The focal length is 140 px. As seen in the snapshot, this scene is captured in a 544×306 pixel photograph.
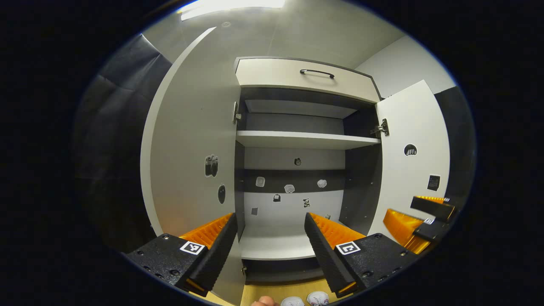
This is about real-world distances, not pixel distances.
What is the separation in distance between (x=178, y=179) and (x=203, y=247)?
0.267 ft

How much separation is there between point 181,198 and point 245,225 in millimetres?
548

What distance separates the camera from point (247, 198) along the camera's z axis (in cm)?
57.3

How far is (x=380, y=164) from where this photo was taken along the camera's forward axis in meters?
0.335

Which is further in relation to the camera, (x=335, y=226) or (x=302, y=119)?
(x=302, y=119)

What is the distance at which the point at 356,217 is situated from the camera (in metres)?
0.425

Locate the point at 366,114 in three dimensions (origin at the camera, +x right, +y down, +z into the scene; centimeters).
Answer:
(36.0, -17.3, 40.2)

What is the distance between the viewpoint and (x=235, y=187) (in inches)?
16.18

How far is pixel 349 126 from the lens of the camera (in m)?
0.528

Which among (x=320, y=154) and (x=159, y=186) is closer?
(x=159, y=186)

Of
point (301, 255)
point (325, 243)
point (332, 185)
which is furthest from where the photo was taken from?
point (332, 185)

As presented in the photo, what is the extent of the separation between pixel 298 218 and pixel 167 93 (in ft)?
2.179

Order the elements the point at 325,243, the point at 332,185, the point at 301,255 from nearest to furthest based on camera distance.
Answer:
the point at 325,243 → the point at 301,255 → the point at 332,185

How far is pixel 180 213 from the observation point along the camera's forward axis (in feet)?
0.343

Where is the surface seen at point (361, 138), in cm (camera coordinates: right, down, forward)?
(27.5, -5.7, 34.7)

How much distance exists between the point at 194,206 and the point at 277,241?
0.440 meters

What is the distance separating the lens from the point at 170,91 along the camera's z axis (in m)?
0.085

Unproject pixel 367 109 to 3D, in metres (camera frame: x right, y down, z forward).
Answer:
(0.361, -0.195, 0.394)

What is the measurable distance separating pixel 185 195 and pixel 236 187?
29.9 centimetres

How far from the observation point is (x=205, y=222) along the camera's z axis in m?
0.154

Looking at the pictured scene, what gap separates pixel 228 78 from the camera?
242 mm

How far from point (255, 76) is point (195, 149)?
1.093ft

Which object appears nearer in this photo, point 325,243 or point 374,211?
point 325,243
